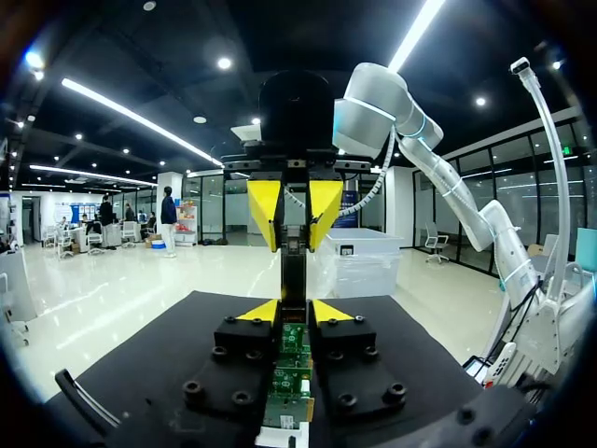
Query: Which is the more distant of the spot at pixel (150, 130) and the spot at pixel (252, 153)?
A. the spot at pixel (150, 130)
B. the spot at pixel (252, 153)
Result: A.
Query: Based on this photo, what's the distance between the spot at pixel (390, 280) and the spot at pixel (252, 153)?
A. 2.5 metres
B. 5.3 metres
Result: A.
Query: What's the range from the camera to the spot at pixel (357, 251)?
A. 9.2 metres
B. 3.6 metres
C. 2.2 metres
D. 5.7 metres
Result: C.
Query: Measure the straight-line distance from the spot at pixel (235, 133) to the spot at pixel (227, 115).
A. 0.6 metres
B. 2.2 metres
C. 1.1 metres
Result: A.
